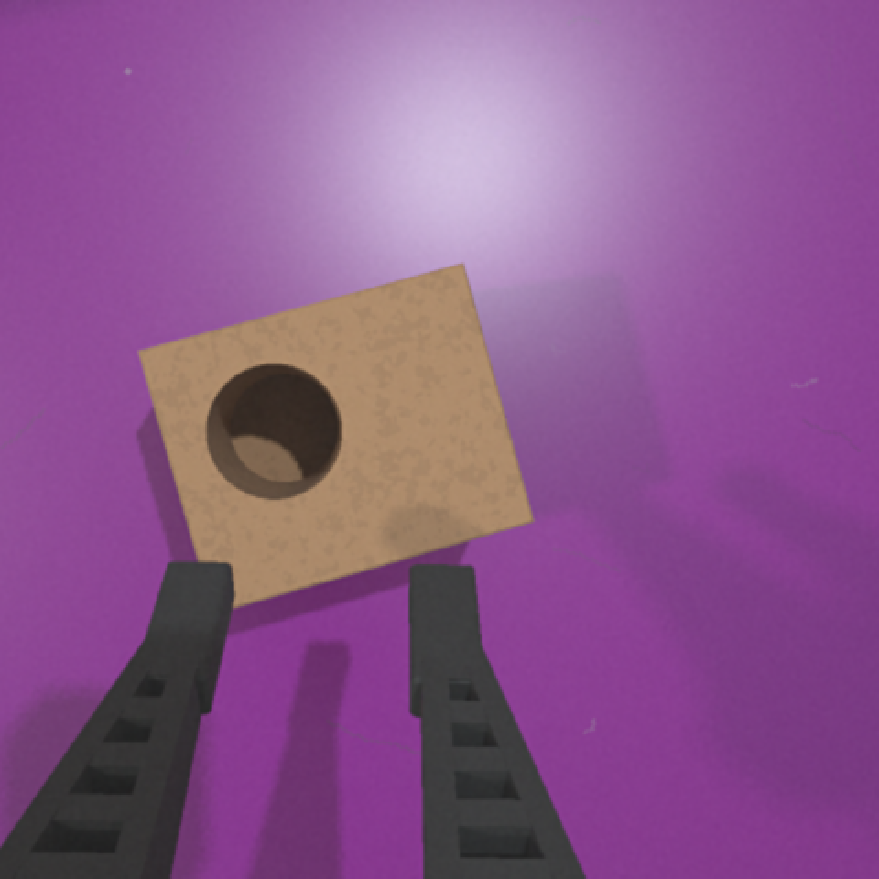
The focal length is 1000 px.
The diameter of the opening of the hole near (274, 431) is 25 millimeters.
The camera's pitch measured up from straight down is 7°.
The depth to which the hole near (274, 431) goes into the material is 47 millimeters.
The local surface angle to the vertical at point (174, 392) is 90°.
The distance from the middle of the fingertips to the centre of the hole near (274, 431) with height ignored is 22 millimeters.
